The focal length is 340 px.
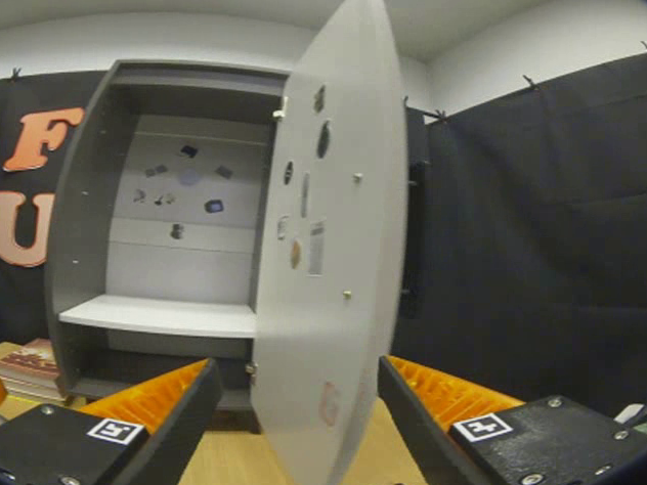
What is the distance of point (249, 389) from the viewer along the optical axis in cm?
66.6

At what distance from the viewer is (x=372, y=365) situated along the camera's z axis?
0.196m

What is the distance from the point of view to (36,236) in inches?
30.74

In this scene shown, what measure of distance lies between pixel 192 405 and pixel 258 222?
776 millimetres

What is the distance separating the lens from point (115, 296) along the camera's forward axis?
735 millimetres

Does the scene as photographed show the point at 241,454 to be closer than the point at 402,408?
No

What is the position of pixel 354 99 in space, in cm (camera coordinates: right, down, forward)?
(2.9, -13.8, 25.4)

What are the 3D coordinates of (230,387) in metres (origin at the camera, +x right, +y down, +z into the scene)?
(-0.205, 0.379, 0.661)

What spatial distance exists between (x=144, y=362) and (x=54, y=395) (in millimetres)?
288

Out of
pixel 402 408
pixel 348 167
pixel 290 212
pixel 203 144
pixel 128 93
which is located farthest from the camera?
pixel 203 144

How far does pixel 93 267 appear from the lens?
24.84 inches

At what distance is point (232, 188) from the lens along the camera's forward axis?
2.873 ft

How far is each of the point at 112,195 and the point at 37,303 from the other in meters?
0.570

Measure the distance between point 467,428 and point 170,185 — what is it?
2.962 ft

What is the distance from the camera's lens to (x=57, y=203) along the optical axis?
0.415 metres

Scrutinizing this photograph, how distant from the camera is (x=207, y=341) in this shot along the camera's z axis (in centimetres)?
88.0

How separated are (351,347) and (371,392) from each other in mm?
39

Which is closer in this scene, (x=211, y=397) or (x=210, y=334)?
(x=211, y=397)

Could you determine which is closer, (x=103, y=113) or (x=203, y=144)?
(x=103, y=113)

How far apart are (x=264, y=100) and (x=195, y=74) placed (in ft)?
0.608

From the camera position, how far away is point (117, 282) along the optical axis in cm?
74.8

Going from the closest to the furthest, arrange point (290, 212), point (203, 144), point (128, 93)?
point (290, 212), point (128, 93), point (203, 144)

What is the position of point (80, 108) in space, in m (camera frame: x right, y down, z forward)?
(-0.887, -0.564, 0.863)
